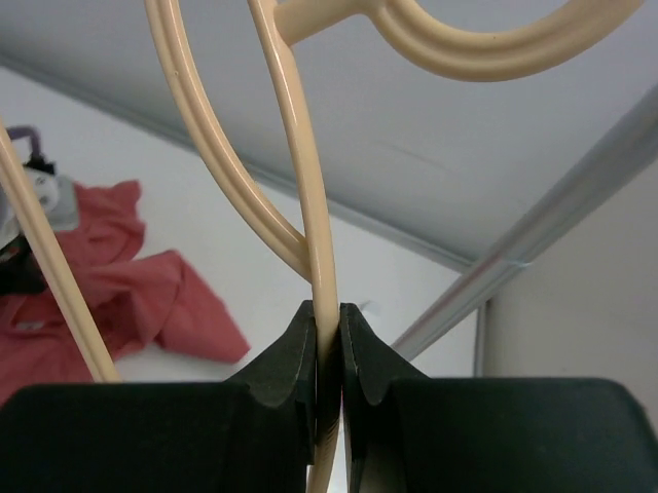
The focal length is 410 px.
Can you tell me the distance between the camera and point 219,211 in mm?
682

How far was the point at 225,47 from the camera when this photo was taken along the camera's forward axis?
2.049ft

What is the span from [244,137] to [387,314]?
0.414m

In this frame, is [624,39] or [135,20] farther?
[135,20]

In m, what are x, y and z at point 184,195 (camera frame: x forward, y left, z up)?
(0.675, 0.254, 0.094)

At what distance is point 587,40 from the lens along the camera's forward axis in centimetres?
9.7

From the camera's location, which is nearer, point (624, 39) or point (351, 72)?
point (624, 39)

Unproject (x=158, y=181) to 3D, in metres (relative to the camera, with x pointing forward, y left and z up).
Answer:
(0.672, 0.297, 0.118)

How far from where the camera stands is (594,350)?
50.6cm

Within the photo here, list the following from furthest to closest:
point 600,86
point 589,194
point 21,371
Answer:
point 600,86
point 21,371
point 589,194

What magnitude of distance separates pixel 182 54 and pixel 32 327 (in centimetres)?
50.2

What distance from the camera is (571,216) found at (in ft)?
0.591

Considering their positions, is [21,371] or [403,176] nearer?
[21,371]

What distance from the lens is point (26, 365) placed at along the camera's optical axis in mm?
452

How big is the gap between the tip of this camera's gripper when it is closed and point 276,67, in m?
0.083

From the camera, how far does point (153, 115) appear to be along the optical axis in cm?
74.5

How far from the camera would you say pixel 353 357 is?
0.305ft

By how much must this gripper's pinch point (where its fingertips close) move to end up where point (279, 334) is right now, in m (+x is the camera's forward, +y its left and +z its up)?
(0.456, 0.083, -0.102)

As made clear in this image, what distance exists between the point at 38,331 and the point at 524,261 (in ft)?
1.724

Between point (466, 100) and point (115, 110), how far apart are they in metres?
0.600

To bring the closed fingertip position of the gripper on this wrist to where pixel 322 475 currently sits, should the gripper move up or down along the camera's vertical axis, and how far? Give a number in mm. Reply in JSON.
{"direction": "down", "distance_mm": 43}

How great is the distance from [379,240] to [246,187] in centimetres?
65.4

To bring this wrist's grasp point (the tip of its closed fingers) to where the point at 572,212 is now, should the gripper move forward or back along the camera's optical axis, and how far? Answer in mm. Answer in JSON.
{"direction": "forward", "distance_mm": 30}

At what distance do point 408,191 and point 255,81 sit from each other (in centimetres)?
32.1

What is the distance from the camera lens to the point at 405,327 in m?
0.681

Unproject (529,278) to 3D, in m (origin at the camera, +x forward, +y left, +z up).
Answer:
(0.683, -0.328, -0.046)

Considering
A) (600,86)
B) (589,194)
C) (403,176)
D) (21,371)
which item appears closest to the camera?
(589,194)
